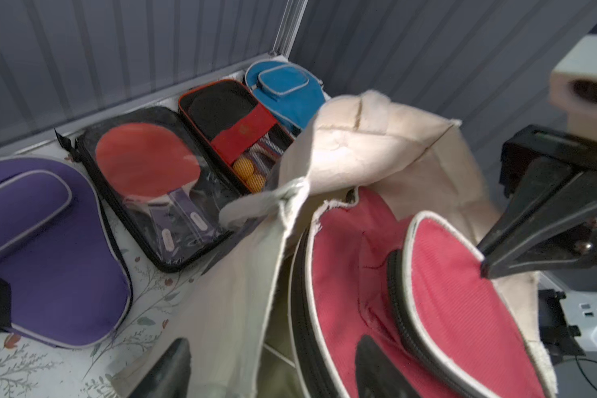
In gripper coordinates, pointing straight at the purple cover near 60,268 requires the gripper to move down.
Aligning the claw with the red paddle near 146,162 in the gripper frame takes 20 centimetres to the left and 7 centimetres down.
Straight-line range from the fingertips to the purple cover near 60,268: 37 centimetres.
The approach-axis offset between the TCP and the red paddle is 36 centimetres.
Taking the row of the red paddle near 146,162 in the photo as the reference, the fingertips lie below it.
